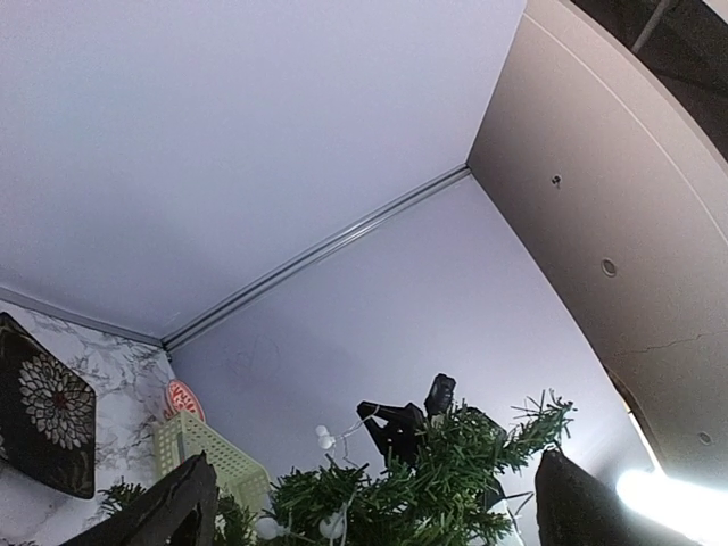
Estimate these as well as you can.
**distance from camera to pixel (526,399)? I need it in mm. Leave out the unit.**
880

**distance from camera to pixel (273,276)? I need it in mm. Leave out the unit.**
937

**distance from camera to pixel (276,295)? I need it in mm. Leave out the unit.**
951

